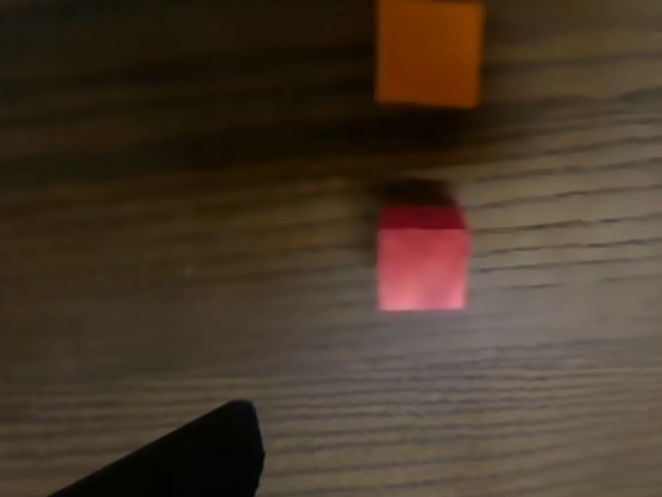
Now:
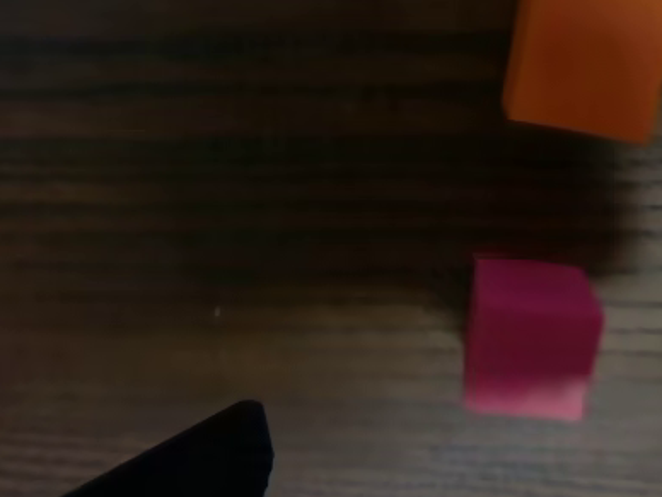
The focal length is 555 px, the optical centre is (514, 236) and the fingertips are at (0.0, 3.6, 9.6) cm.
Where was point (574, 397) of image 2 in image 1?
[457, 289]
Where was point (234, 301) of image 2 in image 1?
[202, 261]
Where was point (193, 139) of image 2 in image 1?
[154, 141]
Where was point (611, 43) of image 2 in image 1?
[437, 42]
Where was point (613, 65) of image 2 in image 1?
[440, 57]
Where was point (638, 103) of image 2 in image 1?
[463, 80]
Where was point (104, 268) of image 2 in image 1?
[98, 247]
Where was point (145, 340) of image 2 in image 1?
[137, 299]
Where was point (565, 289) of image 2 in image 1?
[443, 218]
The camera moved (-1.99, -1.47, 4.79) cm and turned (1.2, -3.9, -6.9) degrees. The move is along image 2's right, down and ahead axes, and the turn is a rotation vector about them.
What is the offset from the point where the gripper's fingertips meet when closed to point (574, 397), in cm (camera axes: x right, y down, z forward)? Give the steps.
In image 1: (457, 289)
Lens distortion: small
With the camera's turn undone = (457, 289) rotated by (-1.2, 3.9, 6.9) degrees = (488, 295)
Disparity in y = 295 - 397 = -102 px
Pixels from centre = 295 - 236 = 59 px
Depth = (focal length * move down - pixels from centre * move ahead) / disparity = (555 * (-1.47) - 59 * 4.79) / (-102) = (-815.85 - 282.61) / (-102) = -1098.46 / (-102) = 10.8 cm
Right of the camera = (x - centre x) * depth / focal length = (574 - 514) * 10.8 / 555 = 1.2 cm
Down from the camera = (y - centre y) * depth / focal length = (397 - 236) * 10.8 / 555 = 3.1 cm
Offset = (right, down, depth) - fingertips = (1.2, 3.1, 10.8) - (0.0, 3.6, 9.6) = (1.2, -0.5, 1.2) cm
Between the fingers? maybe
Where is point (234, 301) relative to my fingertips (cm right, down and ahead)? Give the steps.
In image 1: (202, 261)
Lens distortion: small
With the camera's turn undone = (202, 261) rotated by (-1.2, 3.9, 6.9) degrees = (248, 237)
Disparity in y = 237 - 301 = -64 px
Pixels from centre = 237 - 236 = 1 px
Depth = (focal length * move down - pixels from centre * move ahead) / disparity = (555 * (-1.47) - 1 * 4.79) / (-64) = (-815.85 - 4.79) / (-64) = -820.64 / (-64) = 12.8 cm
Right of the camera = (x - centre x) * depth / focal length = (234 - 514) * 12.8 / 555 = -6.5 cm
Down from the camera = (y - centre y) * depth / focal length = (301 - 236) * 12.8 / 555 = 1.5 cm
Offset = (right, down, depth) - fingertips = (-6.5, 1.5, 12.8) - (0.0, 3.6, 9.6) = (-6.5, -2.1, 3.2) cm
Between the fingers? no
